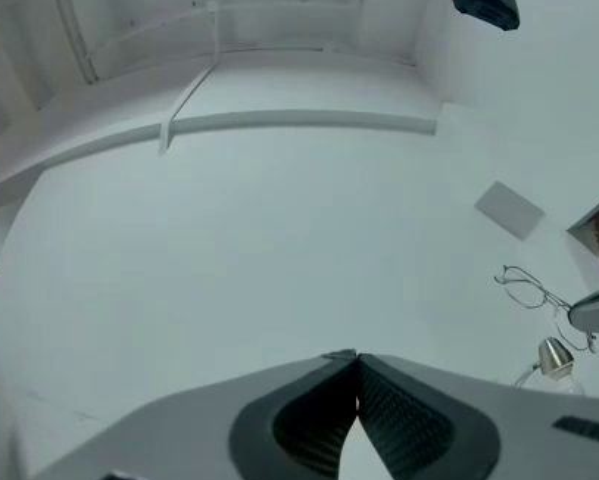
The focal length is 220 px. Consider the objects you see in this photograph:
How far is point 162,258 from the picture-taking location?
23.93 inches

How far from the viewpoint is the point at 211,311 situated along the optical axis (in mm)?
519

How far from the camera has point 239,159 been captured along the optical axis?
2.634 feet

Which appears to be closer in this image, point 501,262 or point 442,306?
point 442,306

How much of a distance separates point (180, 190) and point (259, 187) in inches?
11.02

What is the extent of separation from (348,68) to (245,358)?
1.554m

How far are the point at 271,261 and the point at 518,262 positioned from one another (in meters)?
0.779

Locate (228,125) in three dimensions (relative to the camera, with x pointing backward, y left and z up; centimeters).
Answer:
(-92.7, 32.0, 48.9)

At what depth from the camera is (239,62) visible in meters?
1.281

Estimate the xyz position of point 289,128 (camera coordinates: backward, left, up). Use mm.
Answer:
(-898, 57, 465)

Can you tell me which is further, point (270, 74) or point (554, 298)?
point (270, 74)

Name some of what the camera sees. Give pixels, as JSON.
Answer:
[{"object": "glasses", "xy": [527, 289]}]

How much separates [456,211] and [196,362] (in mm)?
868

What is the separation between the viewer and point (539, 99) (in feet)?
1.373

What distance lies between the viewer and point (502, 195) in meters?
0.516

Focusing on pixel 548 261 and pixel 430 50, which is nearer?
pixel 548 261

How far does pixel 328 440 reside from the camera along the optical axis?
0.077 metres

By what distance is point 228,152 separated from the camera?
32.80 inches
